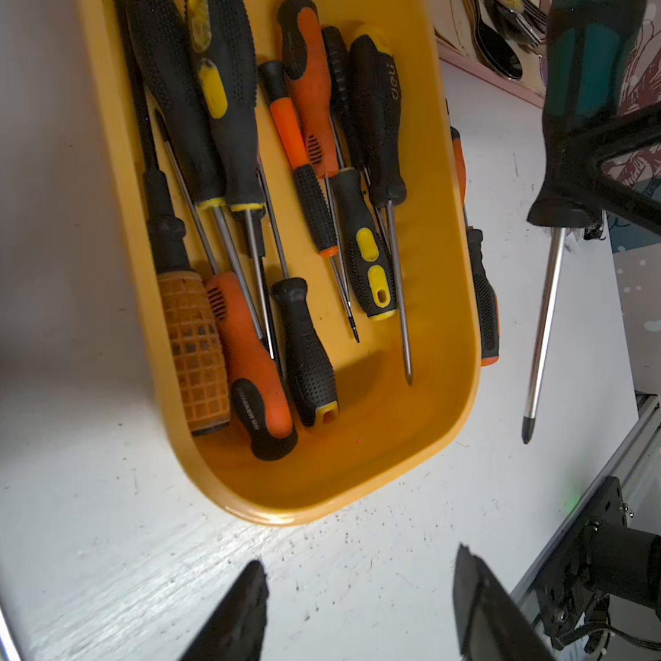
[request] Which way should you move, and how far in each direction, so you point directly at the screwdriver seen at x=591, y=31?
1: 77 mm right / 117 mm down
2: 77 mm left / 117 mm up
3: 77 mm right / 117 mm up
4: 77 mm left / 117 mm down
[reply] 3
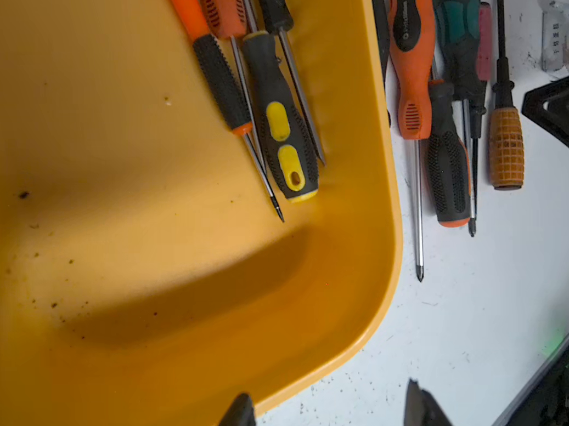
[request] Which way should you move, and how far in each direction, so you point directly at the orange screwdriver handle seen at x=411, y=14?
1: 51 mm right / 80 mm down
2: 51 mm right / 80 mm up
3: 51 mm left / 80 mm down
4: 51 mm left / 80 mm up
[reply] 2
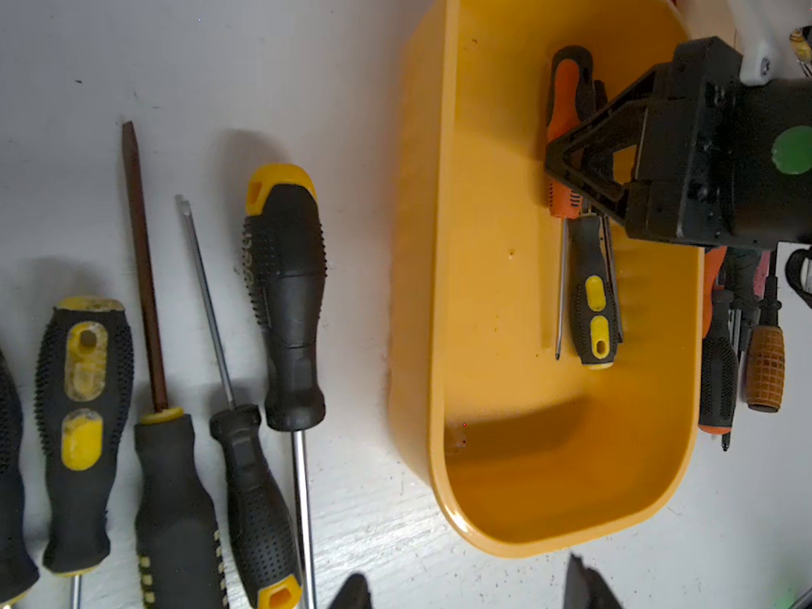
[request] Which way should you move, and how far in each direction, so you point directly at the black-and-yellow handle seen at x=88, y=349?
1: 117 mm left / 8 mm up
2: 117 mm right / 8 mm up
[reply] 1
